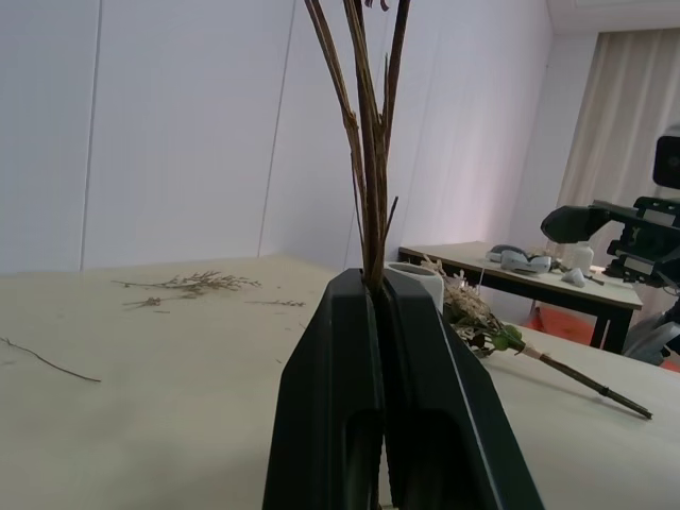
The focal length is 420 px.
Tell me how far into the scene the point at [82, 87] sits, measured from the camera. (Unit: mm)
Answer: Somewhere near 580 millimetres.
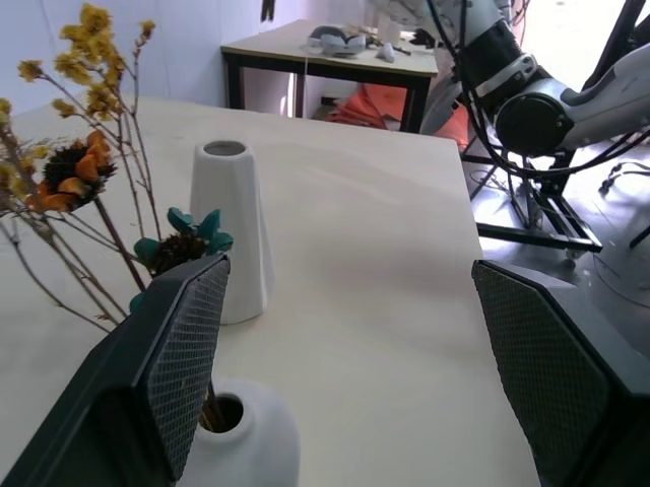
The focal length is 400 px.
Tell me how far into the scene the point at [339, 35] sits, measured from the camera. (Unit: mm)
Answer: Somewhere near 1145 millimetres.
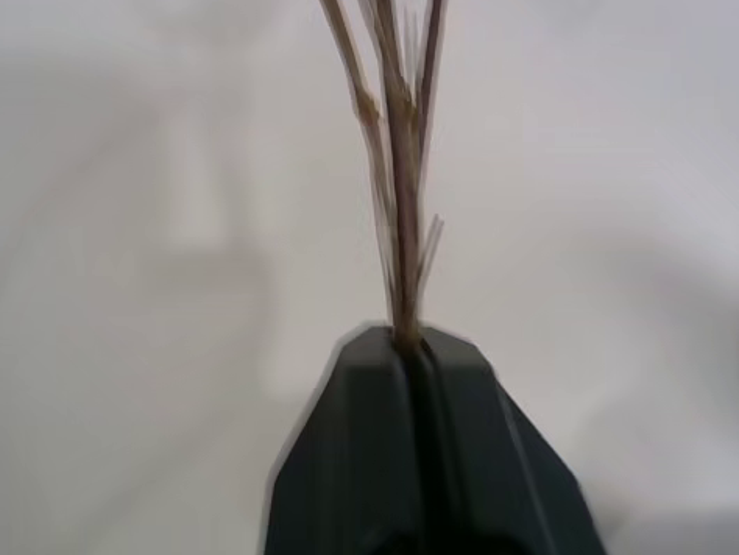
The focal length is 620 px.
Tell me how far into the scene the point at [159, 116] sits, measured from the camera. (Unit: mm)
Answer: Somewhere near 182 millimetres.
